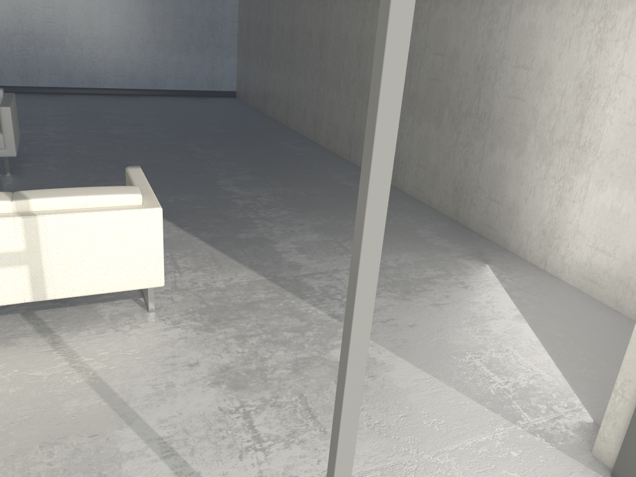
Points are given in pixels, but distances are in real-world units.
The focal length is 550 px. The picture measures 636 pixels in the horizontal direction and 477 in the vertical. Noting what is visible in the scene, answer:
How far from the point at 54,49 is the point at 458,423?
8895mm

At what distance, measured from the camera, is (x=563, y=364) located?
279cm

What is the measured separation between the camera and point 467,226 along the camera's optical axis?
4.61 m

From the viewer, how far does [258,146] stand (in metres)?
6.73

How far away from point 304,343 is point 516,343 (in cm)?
114

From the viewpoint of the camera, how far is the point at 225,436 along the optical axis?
6.99 ft

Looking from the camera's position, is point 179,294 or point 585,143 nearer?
point 179,294

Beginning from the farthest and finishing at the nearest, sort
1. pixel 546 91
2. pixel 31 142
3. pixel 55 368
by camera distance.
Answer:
pixel 31 142, pixel 546 91, pixel 55 368

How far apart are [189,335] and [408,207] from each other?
2760 millimetres

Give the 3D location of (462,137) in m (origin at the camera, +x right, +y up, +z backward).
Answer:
(1.20, 0.84, -4.57)

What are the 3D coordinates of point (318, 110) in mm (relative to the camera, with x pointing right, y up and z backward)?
(4, 1642, -7053)

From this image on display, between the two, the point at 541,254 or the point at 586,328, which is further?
the point at 541,254

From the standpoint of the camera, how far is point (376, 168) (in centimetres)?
104

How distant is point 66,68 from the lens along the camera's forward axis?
894 centimetres

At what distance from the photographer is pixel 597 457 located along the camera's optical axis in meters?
2.19

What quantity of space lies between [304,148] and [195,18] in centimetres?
421

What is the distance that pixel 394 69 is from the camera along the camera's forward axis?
0.98m

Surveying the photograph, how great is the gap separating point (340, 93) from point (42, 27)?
17.3ft

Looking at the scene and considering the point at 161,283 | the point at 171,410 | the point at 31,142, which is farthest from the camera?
the point at 31,142

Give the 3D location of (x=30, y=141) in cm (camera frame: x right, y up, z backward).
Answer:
(-316, 106, -604)

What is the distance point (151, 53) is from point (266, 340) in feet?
26.2

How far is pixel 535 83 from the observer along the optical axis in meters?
3.83

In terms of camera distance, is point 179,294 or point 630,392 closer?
point 630,392
